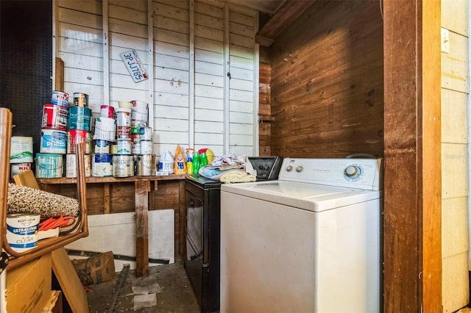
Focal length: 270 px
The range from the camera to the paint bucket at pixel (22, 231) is 1.17m.
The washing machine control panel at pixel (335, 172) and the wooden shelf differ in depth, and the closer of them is the washing machine control panel.
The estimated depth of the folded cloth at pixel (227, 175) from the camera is 2.06m.
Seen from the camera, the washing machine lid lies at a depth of 1.47m.
